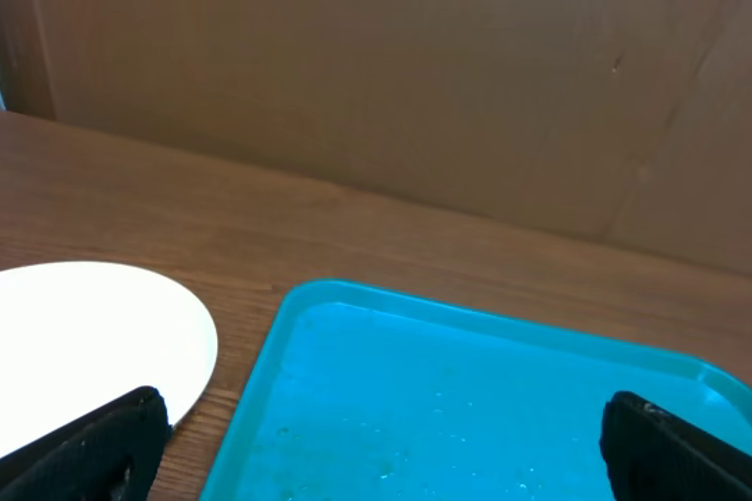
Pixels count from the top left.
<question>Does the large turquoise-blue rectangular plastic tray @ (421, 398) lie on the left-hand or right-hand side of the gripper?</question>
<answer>right</answer>
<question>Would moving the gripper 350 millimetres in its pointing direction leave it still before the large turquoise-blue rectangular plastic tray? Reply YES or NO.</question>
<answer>NO</answer>
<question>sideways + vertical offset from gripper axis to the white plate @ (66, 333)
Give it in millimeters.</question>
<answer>left 211 millimetres; down 107 millimetres</answer>
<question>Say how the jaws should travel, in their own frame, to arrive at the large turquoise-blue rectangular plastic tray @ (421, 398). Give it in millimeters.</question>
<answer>right 26 millimetres; down 161 millimetres; forward 170 millimetres</answer>
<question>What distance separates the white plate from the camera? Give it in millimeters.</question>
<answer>297 millimetres</answer>
